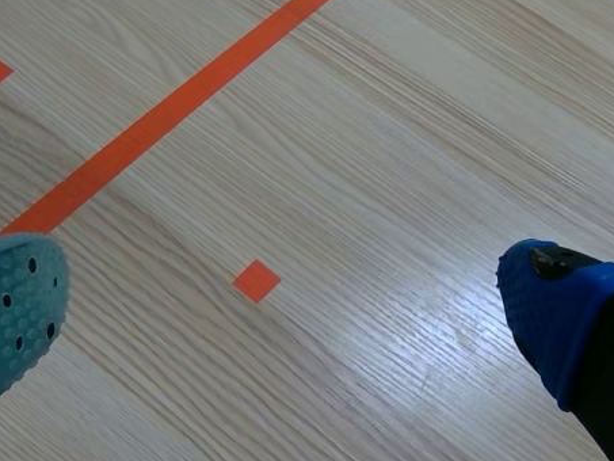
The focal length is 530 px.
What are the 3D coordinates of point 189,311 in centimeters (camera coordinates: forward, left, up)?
(28.8, 6.3, -4.4)

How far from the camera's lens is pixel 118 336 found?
27.8cm

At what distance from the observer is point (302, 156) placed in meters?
0.340

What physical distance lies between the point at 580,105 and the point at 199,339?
1.051 ft

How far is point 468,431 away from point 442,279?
87 mm

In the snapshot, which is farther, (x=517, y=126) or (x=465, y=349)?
(x=517, y=126)

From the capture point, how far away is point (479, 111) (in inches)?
14.69

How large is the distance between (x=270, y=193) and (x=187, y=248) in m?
0.060

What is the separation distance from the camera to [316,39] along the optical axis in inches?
15.14

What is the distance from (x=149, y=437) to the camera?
10.18 inches

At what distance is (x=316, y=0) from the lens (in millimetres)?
402

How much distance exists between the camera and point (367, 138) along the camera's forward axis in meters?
0.352

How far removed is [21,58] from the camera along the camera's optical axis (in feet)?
1.144

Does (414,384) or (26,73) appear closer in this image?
(414,384)

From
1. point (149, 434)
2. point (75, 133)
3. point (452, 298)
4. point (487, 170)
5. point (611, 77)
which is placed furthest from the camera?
point (611, 77)

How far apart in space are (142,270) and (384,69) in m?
0.217

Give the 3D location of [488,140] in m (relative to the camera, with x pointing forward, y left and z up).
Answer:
(0.363, -0.126, 0.062)

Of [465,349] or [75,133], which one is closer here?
[465,349]

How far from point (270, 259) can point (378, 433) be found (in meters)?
0.112

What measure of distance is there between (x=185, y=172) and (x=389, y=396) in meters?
0.177

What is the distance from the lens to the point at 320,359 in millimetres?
284

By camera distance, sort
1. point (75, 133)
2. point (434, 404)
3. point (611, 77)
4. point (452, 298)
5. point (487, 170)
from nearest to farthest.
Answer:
point (434, 404)
point (452, 298)
point (75, 133)
point (487, 170)
point (611, 77)

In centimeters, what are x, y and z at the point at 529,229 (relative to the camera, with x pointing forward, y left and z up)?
(33.5, -14.3, 0.0)
